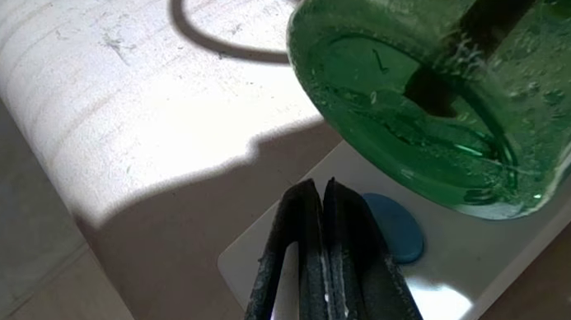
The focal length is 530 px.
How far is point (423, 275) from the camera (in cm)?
13.0
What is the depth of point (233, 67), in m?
0.201
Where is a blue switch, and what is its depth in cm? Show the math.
Pixel: (400, 229)
Endpoints: (383, 195), (416, 262)
Size in the image = √((416 − 383)² + (262 − 195)²) = 75 px
True size ≈ 1.8 cm
Distance from the camera = focal length × true size ÷ size in the image = 530 × 1.8 ÷ 75 = 12.7 cm
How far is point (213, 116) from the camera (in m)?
0.196
